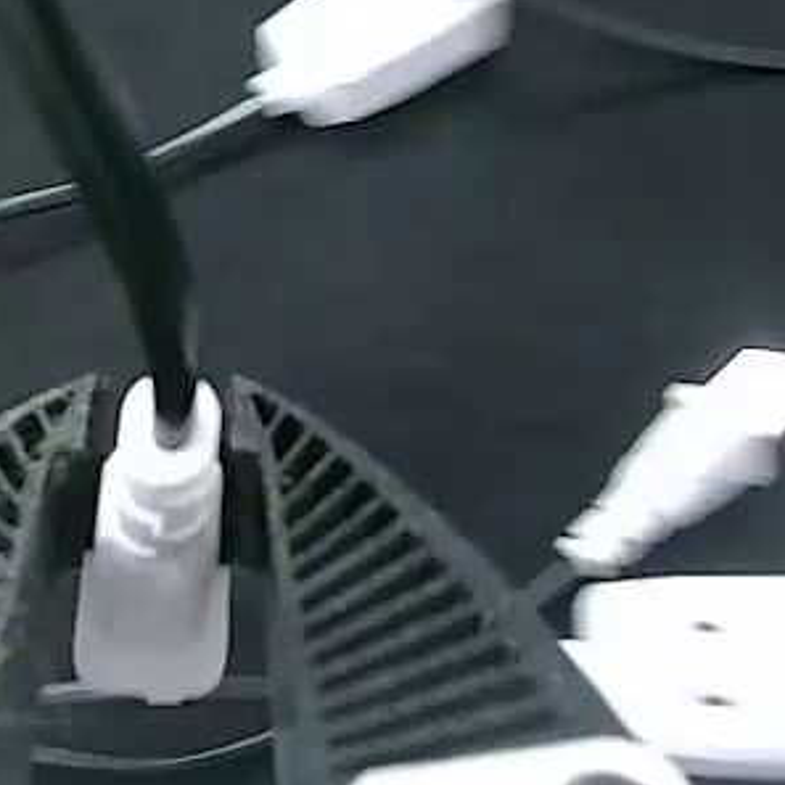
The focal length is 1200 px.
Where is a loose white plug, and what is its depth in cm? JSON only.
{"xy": [707, 429], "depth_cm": 22.5}
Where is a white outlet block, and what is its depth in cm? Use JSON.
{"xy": [757, 670], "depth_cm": 19.4}
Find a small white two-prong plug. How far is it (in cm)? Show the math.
Location: (146, 545)
Edge pixels: (91, 541), (220, 541)
Span in the image = 220 - 91 = 129 px
Actual span ≈ 1.3 cm
Distance = focal length · actual span / span in the image = 1200 · 1.3 / 129 = 12.1 cm
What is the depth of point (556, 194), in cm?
26.6
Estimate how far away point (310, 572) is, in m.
0.10
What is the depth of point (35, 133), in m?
0.30
